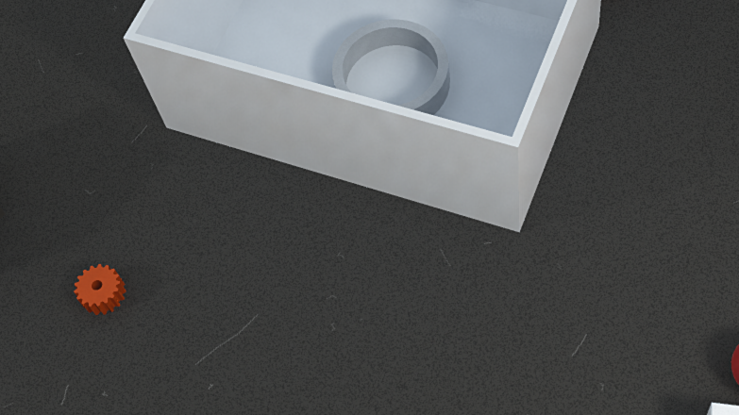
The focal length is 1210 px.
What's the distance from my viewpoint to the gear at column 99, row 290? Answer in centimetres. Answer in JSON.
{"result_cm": 89.8}

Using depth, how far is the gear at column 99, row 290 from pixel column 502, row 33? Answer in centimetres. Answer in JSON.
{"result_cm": 38.0}

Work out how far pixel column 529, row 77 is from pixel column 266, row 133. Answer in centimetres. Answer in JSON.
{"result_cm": 21.5}

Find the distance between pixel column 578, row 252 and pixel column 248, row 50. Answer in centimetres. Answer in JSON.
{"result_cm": 32.5}

